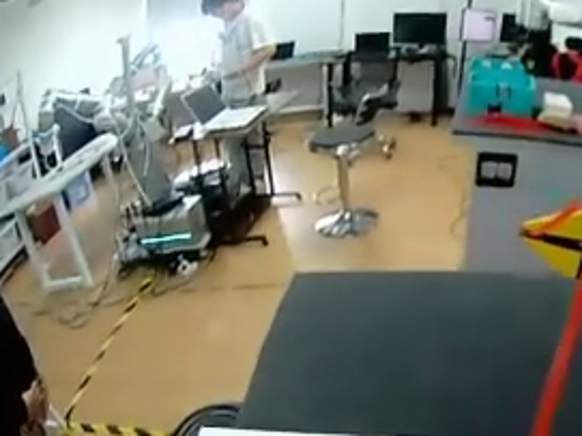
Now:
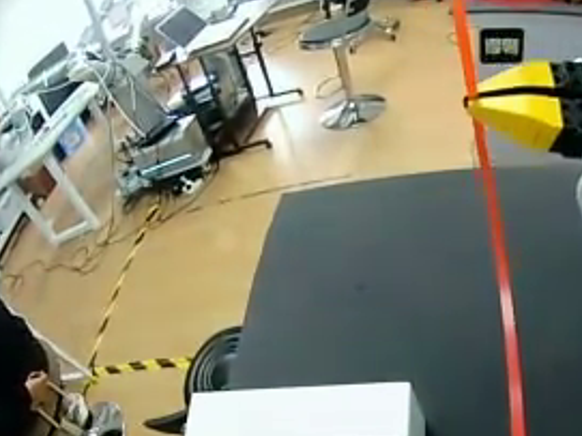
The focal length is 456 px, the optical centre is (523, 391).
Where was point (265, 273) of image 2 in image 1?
[275, 341]
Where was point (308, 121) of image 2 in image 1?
[304, 225]
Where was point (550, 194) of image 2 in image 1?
[547, 298]
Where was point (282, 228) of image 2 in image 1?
[295, 299]
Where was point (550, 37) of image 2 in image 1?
[541, 164]
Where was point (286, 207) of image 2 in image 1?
[300, 282]
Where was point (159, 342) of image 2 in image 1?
[139, 411]
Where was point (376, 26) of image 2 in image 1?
[376, 142]
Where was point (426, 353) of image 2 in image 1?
[430, 429]
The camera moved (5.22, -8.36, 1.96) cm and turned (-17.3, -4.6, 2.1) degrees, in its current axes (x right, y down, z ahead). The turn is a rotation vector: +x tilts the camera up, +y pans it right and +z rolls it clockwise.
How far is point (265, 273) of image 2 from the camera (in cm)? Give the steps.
Match in image 1: (275, 341)
Lens distortion: too large to triangulate
Estimated depth ≈ 64.5 cm
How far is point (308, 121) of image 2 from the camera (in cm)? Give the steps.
Match in image 1: (304, 225)
Lens distortion: too large to triangulate
Estimated depth ≈ 205.3 cm
